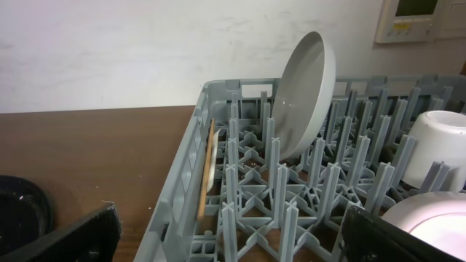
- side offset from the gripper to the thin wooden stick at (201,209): 3.6 cm left
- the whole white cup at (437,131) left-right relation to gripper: right
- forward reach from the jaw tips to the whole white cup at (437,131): 16.9 cm
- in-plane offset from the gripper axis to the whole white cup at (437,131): 23.2 cm right / 3.9 cm down
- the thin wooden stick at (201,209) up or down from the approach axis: down
